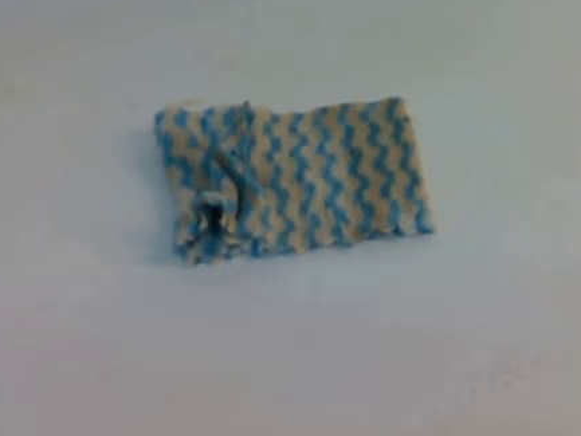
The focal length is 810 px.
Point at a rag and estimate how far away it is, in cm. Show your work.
Position in the image: (289, 176)
Edge pixels: (169, 187), (419, 159)
Apparent size = √((419 − 169)² + (187 − 159)²) = 252 px
Actual size ≈ 12.4 cm
Distance from the camera = focal length × actual size / apparent size = 810 × 12.4 / 252 = 39.9 cm
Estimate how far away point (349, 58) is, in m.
0.487
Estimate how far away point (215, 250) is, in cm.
36.4
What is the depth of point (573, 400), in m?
0.308
